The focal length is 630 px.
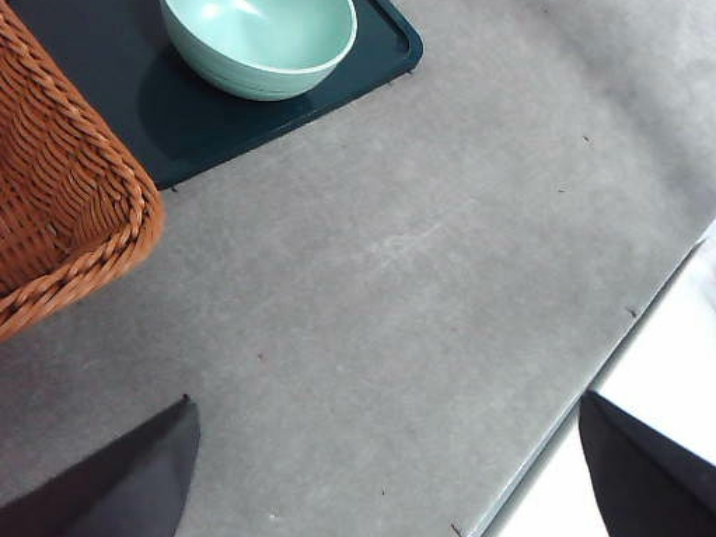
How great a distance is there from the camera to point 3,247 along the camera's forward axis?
31.8 cm

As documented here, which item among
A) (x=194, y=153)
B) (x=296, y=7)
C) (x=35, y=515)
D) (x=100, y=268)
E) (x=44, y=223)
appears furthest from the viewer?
(x=296, y=7)

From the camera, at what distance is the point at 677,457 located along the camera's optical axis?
9.2cm

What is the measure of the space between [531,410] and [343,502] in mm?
136

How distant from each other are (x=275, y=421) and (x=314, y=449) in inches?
1.00

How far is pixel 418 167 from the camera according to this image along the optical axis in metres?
0.45

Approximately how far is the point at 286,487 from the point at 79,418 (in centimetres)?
10.3

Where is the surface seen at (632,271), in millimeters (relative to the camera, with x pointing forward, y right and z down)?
(483, 212, 2)

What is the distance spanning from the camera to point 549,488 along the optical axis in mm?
375

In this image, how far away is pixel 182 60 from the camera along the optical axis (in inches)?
16.41

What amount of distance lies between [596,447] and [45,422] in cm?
26.6

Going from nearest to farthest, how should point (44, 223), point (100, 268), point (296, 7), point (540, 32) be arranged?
point (100, 268) < point (44, 223) < point (296, 7) < point (540, 32)

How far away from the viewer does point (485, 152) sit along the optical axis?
483 mm

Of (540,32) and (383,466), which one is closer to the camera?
(383,466)

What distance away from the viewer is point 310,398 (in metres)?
0.35

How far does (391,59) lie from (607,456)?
42.7 cm

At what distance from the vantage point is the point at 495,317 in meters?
0.42

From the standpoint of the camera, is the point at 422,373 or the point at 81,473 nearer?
the point at 81,473

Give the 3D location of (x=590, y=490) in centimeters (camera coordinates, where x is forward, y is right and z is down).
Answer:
(38.4, 14.2, 13.5)

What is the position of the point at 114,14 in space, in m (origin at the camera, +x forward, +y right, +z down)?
(0.413, -0.154, -0.161)

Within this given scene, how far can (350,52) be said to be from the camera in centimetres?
47.6

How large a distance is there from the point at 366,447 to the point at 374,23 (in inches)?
12.92

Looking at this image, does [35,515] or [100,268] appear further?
[100,268]
